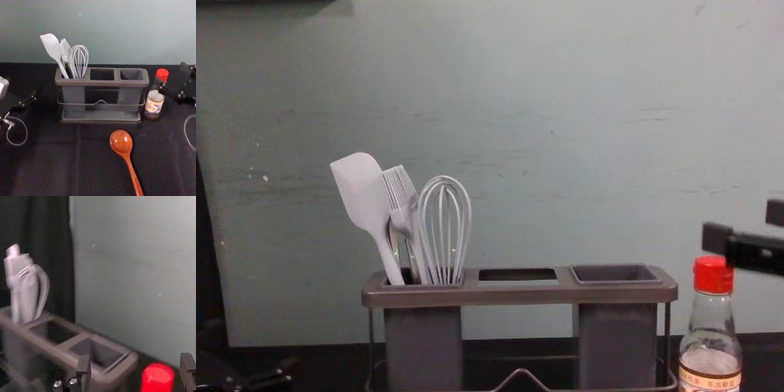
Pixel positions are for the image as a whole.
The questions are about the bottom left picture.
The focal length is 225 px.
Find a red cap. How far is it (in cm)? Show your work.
Pixel: (157, 384)
Edges: (142, 380), (172, 386)
Size in pixels = sqrt((172 - 142)^2 + (386 - 380)^2) = 31 px
Real size ≈ 2.9 cm
Depth = focal length * real size / size in pixels = 225 * 2.9 / 31 = 21.0 cm
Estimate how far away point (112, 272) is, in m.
0.92
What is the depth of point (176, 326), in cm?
80.8
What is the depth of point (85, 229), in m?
0.95
